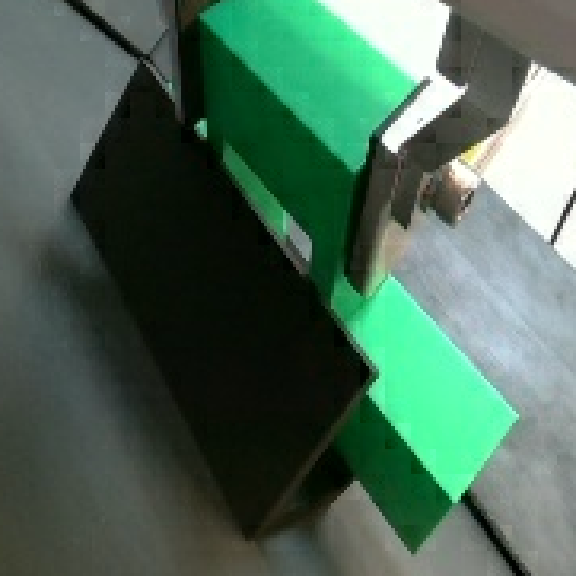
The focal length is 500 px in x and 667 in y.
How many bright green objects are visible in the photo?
There is one bright green object visible.
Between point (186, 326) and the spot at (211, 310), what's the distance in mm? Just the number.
10
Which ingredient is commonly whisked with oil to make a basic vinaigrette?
Vinegar
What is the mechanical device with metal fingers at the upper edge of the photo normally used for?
Grasping and holding objects
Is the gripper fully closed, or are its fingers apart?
The gripper's fingers are apart, with part of the green object between them.
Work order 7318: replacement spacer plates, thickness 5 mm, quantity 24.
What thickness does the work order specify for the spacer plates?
5 mm
